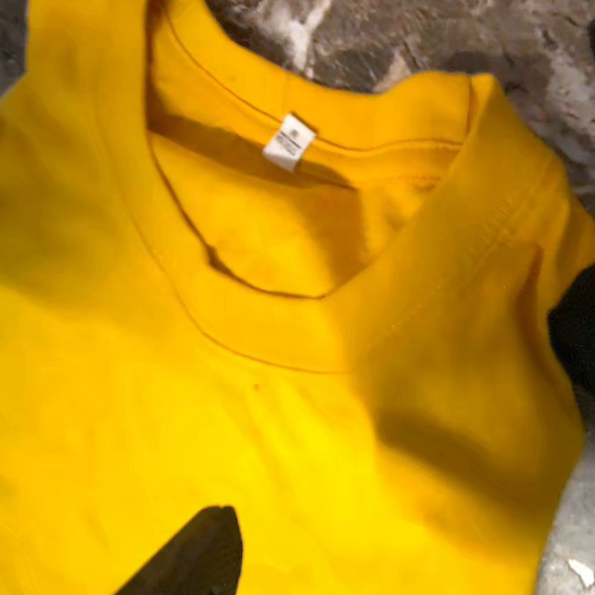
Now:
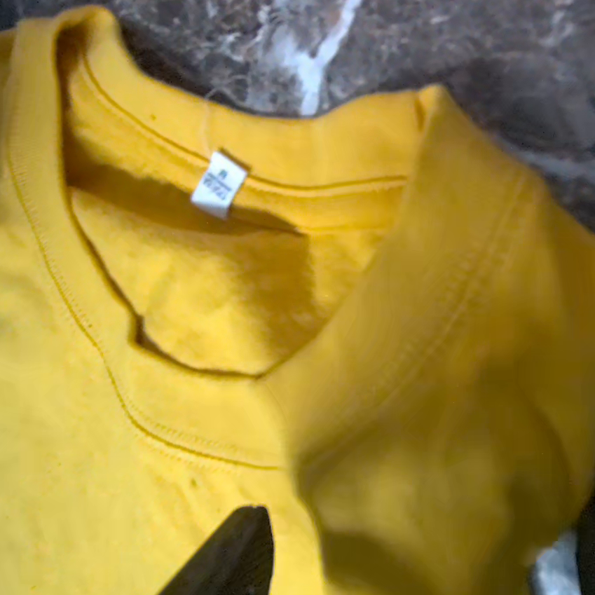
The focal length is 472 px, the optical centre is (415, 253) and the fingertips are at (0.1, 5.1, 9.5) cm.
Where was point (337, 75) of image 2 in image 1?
[321, 37]
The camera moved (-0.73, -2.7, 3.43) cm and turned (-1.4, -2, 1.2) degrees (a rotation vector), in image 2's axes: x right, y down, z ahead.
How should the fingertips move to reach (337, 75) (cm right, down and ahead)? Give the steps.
In image 1: (321, 37)
Lens distortion: small, but non-square pixels can throw off triangulation
Estimated depth ≈ 12.2 cm
Right of the camera ≈ -2.0 cm
Down from the camera ≈ -4.3 cm
Offset = (right, down, depth) - fingertips = (-2.0, -4.3, 12.2) - (0.1, 5.1, 9.5) = (-2.1, -9.4, 2.7) cm
If I closed now, would that point be between the fingertips? no
